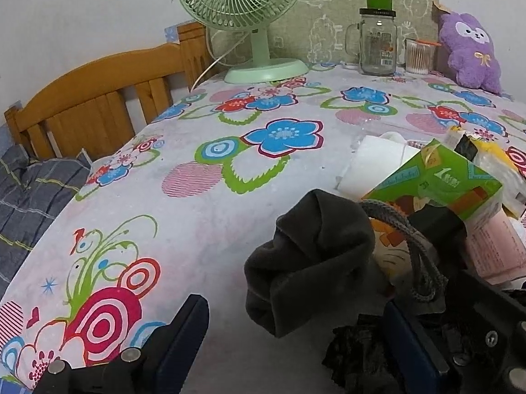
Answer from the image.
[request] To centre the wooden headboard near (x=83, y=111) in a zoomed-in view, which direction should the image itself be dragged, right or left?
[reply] Right.
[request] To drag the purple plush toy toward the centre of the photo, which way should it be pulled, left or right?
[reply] Left.
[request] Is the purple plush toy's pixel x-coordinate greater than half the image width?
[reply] Yes.
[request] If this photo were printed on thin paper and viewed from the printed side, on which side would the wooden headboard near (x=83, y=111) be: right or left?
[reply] Left.
